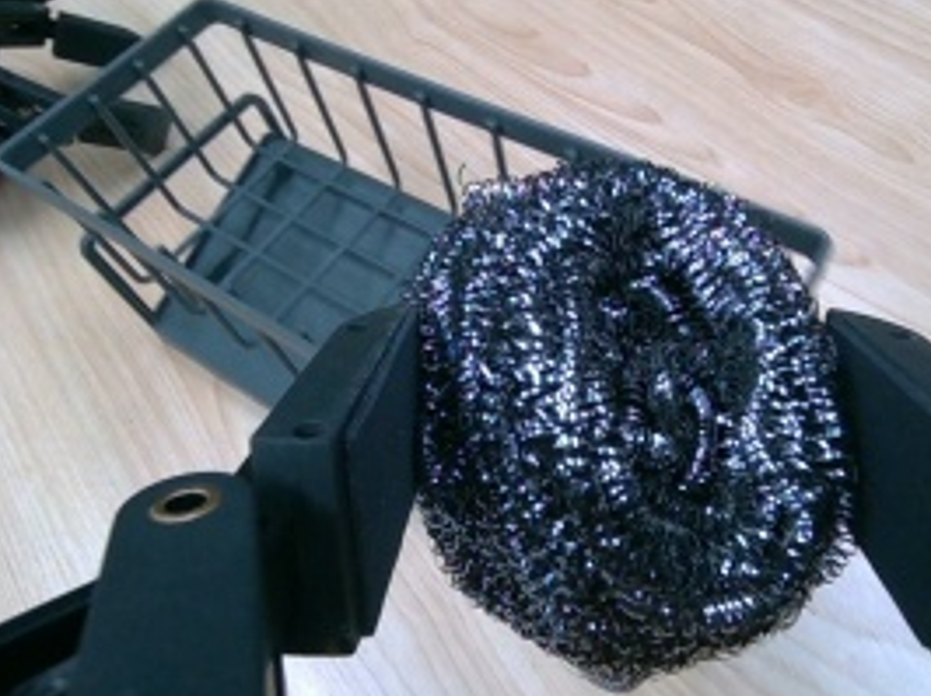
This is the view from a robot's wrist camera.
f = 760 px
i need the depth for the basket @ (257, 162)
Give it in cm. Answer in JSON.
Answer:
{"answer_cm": 31.1}
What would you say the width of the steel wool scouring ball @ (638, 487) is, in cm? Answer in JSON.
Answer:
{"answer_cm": 4.9}
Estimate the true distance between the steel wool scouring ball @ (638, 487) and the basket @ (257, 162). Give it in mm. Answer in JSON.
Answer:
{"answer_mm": 278}
